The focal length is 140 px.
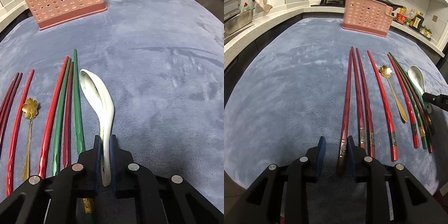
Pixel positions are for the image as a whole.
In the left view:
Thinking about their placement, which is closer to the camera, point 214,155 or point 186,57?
point 214,155

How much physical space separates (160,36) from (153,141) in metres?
0.17

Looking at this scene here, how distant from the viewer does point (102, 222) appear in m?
0.10

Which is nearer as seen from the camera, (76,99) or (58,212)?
(58,212)

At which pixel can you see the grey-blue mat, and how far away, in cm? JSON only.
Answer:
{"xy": [184, 89], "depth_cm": 14.3}

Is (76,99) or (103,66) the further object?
(103,66)

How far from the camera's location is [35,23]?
1.108ft

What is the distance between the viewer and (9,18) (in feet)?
1.34

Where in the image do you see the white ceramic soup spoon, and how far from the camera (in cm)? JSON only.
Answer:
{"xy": [99, 101], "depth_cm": 15.0}

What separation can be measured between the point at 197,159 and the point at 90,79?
0.14m

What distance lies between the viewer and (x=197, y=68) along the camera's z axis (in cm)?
15.3

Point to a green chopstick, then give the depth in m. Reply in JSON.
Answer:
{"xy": [77, 101], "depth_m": 0.156}

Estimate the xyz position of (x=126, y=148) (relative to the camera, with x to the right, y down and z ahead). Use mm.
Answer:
(14, 33, 126)

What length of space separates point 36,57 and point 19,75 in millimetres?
49

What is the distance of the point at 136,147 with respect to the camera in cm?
12.4

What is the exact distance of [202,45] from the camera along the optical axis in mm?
174

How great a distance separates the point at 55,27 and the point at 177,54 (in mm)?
280

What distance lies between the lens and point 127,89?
155 mm

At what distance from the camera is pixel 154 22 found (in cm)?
21.8

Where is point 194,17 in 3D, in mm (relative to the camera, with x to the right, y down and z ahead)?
(187, -205, 219)
